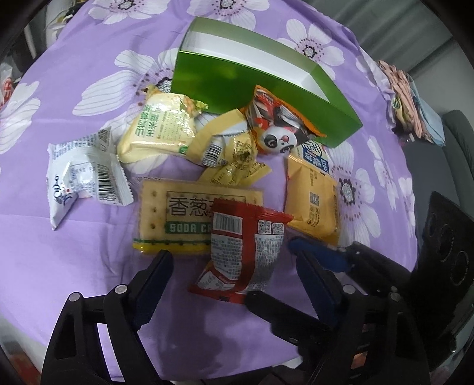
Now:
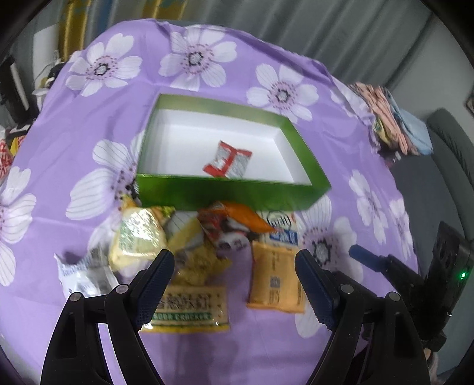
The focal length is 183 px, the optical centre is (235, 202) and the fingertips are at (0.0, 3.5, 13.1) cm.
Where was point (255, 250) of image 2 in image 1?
[290, 166]
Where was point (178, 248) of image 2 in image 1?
[213, 134]
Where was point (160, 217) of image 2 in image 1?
[192, 108]
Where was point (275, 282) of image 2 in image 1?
[315, 199]
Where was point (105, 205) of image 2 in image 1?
[123, 100]
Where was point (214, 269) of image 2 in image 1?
[251, 171]
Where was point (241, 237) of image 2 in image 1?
[290, 135]
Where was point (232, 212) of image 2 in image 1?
[284, 104]
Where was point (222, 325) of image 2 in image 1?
[256, 241]
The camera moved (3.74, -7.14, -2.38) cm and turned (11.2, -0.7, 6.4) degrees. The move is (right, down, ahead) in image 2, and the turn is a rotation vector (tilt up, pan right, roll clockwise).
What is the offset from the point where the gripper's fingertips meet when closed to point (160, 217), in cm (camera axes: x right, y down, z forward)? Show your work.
Same point in image 1: (192, 108)
Lens distortion: too large to triangulate
Estimated depth ≈ 19.6 cm
Right of the camera ≈ -8.5 cm
Down from the camera ≈ 1.7 cm
From the fingertips = (right, down, depth) - fingertips = (-8.5, 1.7, 19.6) - (0.0, 3.5, 13.1) = (-8.5, -1.8, 6.5) cm
Would the fingertips close on that exact spot? no
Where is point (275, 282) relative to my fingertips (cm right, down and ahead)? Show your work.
Same point in image 1: (315, 199)
Lens distortion: too large to triangulate
Estimated depth ≈ 19.4 cm
Right of the camera ≈ 4.7 cm
Down from the camera ≈ 9.3 cm
From the fingertips = (right, down, depth) - fingertips = (4.7, 9.3, 19.4) - (0.0, 3.5, 13.1) = (4.7, 5.8, 6.3) cm
Would the fingertips close on that exact spot? no
